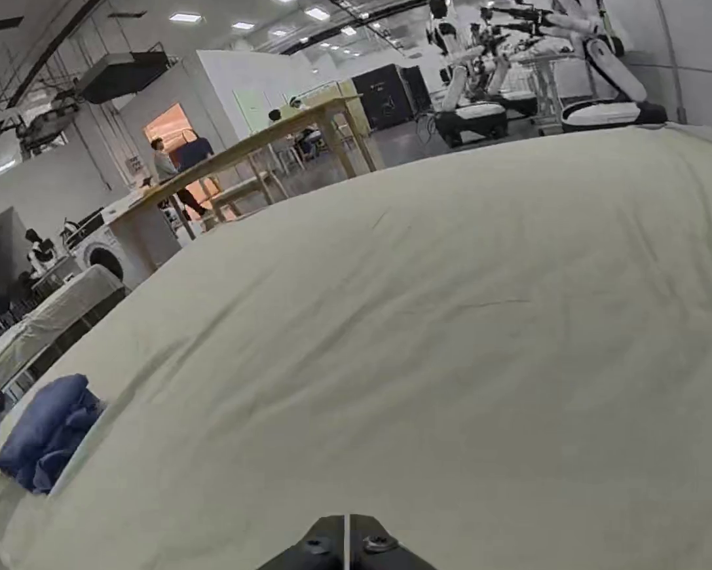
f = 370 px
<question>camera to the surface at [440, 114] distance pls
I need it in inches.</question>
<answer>136.6 inches</answer>
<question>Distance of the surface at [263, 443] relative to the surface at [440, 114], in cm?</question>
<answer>381.5 centimeters</answer>
